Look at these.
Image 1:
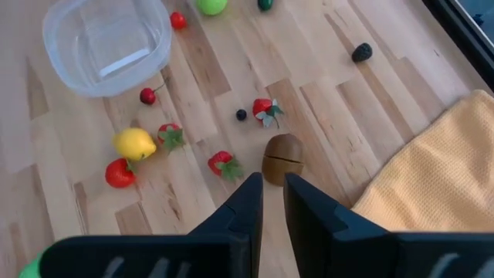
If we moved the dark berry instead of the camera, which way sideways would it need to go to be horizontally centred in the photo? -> left
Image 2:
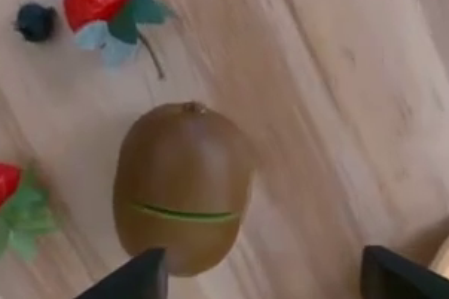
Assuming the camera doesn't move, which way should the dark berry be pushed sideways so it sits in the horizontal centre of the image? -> right
